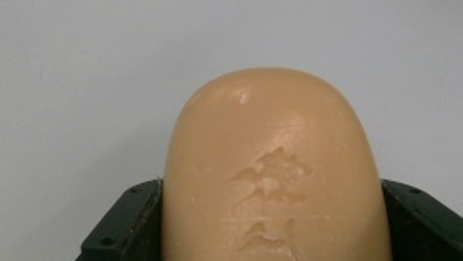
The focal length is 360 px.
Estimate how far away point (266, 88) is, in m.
0.088
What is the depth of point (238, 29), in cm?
20.8
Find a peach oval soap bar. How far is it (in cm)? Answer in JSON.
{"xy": [277, 253], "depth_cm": 7.4}
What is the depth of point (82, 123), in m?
0.182
